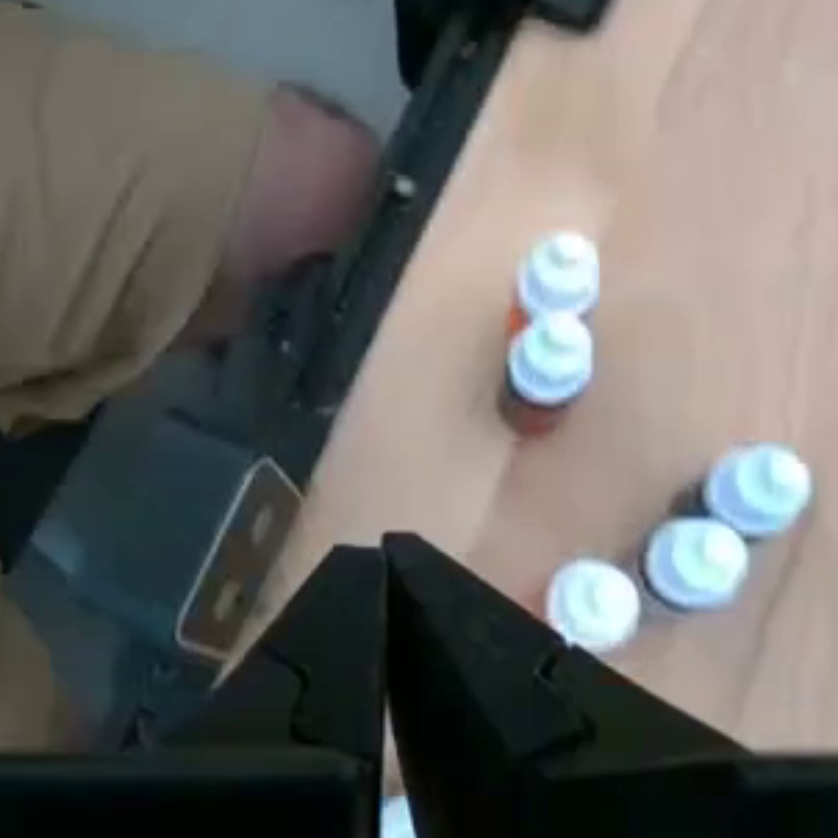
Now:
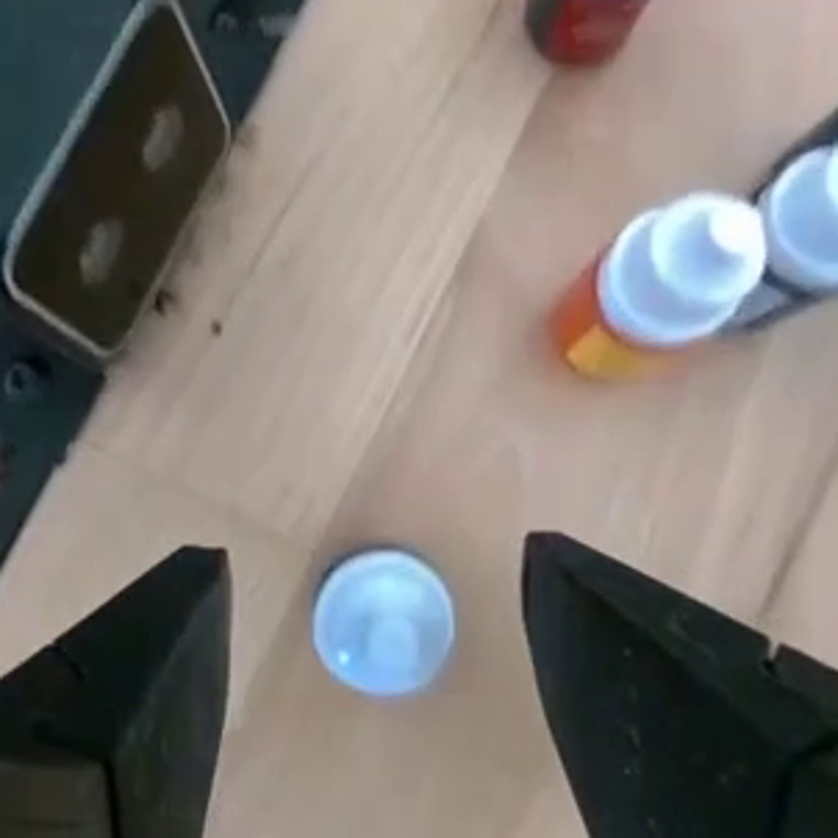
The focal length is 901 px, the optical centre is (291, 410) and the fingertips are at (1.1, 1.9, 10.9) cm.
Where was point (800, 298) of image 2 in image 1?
[683, 611]
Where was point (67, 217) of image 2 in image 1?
[211, 591]
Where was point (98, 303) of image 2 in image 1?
[224, 628]
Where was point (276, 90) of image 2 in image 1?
[330, 455]
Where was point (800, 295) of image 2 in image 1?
[682, 610]
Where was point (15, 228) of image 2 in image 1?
[184, 606]
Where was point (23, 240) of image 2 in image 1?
[188, 611]
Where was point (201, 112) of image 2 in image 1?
[285, 502]
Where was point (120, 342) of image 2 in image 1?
[233, 644]
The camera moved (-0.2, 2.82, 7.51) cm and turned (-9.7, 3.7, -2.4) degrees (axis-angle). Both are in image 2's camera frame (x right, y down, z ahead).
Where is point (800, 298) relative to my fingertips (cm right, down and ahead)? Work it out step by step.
Same point in image 1: (683, 611)
Lens distortion: small
Corrected for the turn = (683, 611) rotated by (9.7, -3.7, 2.4) degrees = (602, 466)
Disparity in x = 602 - 800 = -198 px
Pixels from centre = 602 - 291 = 311 px
Depth = (focal length · move right - pixels from centre · move ahead) / disparity = (901 · (-0.2) - 311 · 7.51) / (-198) = (-180.2 - 2335.61) / (-198) = -2515.81 / (-198) = 12.7 cm
Right of the camera = (x - centre x) · depth / focal length = (800 - 291) · 12.7 / 901 = 7.2 cm
Down from the camera = (y - centre y) · depth / focal length = (298 - 410) · 12.7 / 901 = -1.6 cm
From the fingertips = (right, down, depth) - fingertips = (7.2, -1.6, 12.7) - (1.1, 1.9, 10.9) = (6.1, -3.5, 1.8) cm
Between the fingers? no
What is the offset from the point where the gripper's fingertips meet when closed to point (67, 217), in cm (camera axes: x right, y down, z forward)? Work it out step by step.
Same point in image 1: (211, 591)
Lens distortion: small
Corrected for the turn = (211, 591) rotated by (9.7, -3.7, 2.4) degrees = (150, 432)
Disparity in y = 432 - 217 = 215 px
Pixels from centre = 432 - 410 = 22 px
Depth = (focal length · move down - pixels from centre · move ahead) / disparity = (901 · 2.82 - 22 · 7.51) / 215 = (2540.82 - 165.22) / 215 = 2375.6 / 215 = 11.0 cm
Right of the camera = (x - centre x) · depth / focal length = (67 - 291) · 11.0 / 901 = -2.7 cm
Down from the camera = (y - centre y) · depth / focal length = (217 - 410) · 11.0 / 901 = -2.4 cm
From the fingertips = (right, down, depth) - fingertips = (-2.7, -2.4, 11.0) - (1.1, 1.9, 10.9) = (-3.8, -4.3, 0.1) cm
Between the fingers? no
